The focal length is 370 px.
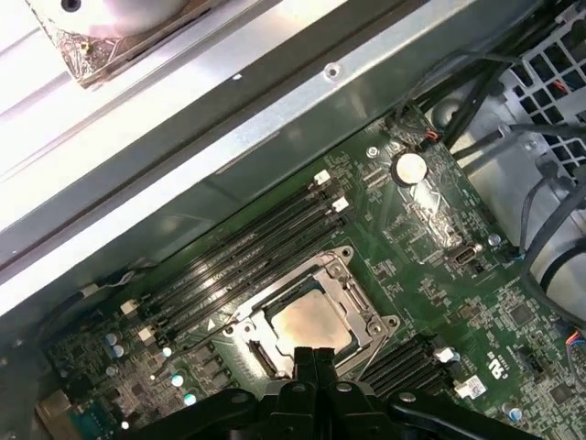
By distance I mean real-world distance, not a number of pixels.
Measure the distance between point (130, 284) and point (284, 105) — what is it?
0.637 feet

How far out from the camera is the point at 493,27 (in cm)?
21.1

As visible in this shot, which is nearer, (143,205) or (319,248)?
(143,205)

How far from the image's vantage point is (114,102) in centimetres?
27.2

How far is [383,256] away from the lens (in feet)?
0.797

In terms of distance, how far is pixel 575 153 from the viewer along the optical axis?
0.233m

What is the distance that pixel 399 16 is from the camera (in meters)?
0.096

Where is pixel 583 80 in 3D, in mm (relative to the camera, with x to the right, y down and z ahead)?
(163, -80, 200)

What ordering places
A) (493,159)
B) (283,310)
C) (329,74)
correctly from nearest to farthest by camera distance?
(329,74), (283,310), (493,159)

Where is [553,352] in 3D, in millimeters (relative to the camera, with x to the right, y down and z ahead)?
(176, 86, 241)

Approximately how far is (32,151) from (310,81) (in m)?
0.267

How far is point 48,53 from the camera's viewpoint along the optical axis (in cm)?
27.2

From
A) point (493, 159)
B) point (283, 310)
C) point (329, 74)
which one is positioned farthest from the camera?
point (493, 159)

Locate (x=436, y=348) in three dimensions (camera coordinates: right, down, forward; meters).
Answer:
(0.092, 0.079, 0.228)

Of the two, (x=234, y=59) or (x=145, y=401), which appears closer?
(x=145, y=401)

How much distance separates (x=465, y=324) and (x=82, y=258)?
0.764ft

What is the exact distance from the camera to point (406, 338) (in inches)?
9.53

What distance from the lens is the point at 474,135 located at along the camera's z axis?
262mm

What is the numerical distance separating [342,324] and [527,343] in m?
0.127

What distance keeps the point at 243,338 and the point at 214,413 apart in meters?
0.139

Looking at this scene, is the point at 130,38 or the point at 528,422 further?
the point at 130,38

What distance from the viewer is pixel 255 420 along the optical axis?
10.6cm

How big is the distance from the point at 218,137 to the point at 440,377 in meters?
0.217
